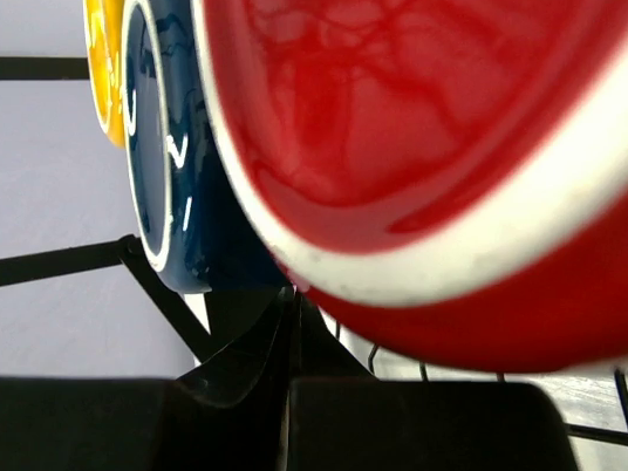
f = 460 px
Give the depth of the point at (45, 170) relative to the camera. (Unit: millimetres) Answer: 610
Guess how far the point at (293, 330) is from the lens. (Unit: millimetres) Answer: 105
Determine whether the point at (170, 345) is positioned at a distance of less than 1000 mm from the camera. Yes or no? Answer: yes
